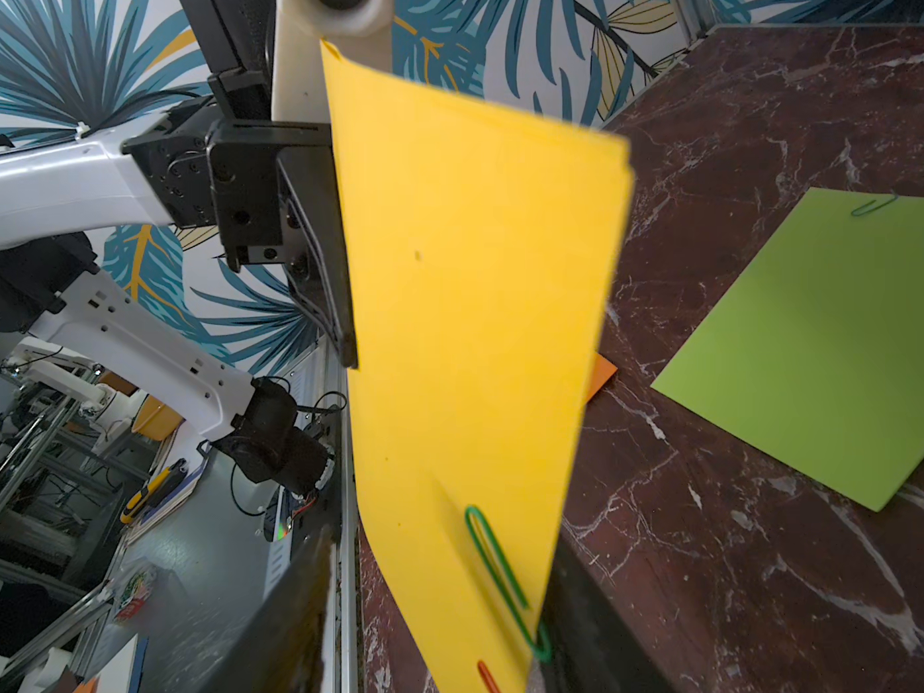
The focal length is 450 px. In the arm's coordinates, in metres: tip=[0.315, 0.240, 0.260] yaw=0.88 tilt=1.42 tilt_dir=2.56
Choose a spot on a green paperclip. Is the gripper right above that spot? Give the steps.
Green paperclip: at (539, 646)
Where the gripper would land: below the picture
Gap right in the picture ≈ 0.019 m
Gap up in the picture ≈ -0.017 m (measured in the arm's xy plane; from this camera angle, the point appears above the landing spot)
Picture right, in the arm's axes = (cos(yaw), sin(yaw)) = (cos(0.88), sin(0.88)) = (0.637, 0.771)
Picture up, in the arm's axes = (-sin(yaw), cos(yaw)) = (-0.771, 0.637)
Move = gap right × picture right + gap up × picture up = 0.019 × (0.637, 0.771) + (-0.017) × (-0.771, 0.637) = (0.025, 0.004) m
New position = tip + move = (0.315, 0.240) + (0.025, 0.004) = (0.340, 0.244) m
Length of the move = √(0.025² + 0.004²) = 0.025 m
Lined up (within 0.02 m)? 0.025 ≥ 0.02, so no
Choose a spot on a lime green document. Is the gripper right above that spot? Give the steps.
Lime green document: at (821, 351)
Where the gripper would land: below the picture
Gap right in the picture ≈ 0.153 m
Gap up in the picture ≈ 0.177 m
Picture right, in the arm's axes = (cos(yaw), sin(yaw)) = (cos(0.88), sin(0.88)) = (0.637, 0.771)
Picture up, in the arm's axes = (-sin(yaw), cos(yaw)) = (-0.771, 0.637)
Move = gap right × picture right + gap up × picture up = 0.153 × (0.637, 0.771) + 0.177 × (-0.771, 0.637) = (-0.039, 0.231) m
New position = tip + move = (0.315, 0.240) + (-0.039, 0.231) = (0.276, 0.471) m
Length of the move = √((-0.039)² + 0.231²) = 0.234 m
Lined up (within 0.02 m)? 0.234 ≥ 0.02, so no
